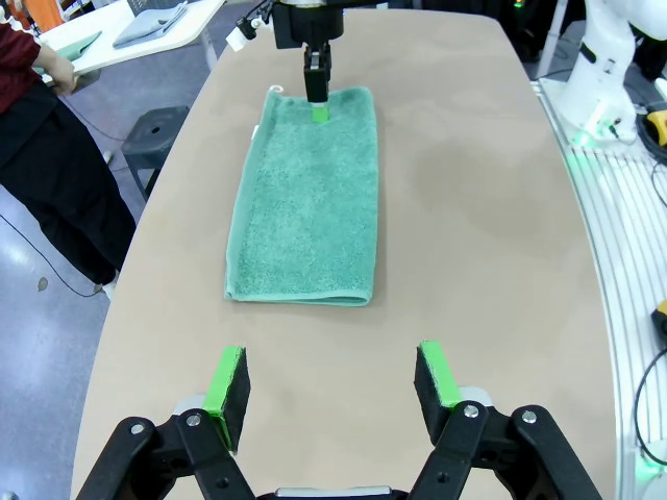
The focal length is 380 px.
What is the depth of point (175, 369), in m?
0.375
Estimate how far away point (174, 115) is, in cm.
133.4
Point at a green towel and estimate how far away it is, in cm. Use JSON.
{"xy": [302, 244], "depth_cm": 42.5}
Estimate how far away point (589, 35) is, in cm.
52.4
